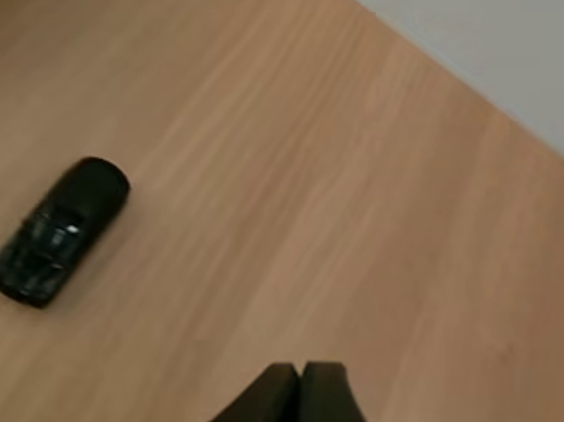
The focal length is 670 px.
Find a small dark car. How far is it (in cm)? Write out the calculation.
Pixel: (43, 253)
Opposite edges: (10, 296), (110, 164)
Size in the image = √((110 - 10)² + (296 - 164)²) = 166 px
Physical size ≈ 6.7 cm
Depth = focal length · physical size / size in the image = 670 · 6.7 / 166 = 27.0 cm
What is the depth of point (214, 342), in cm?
29.7
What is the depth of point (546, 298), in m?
0.409
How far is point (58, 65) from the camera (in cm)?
31.3
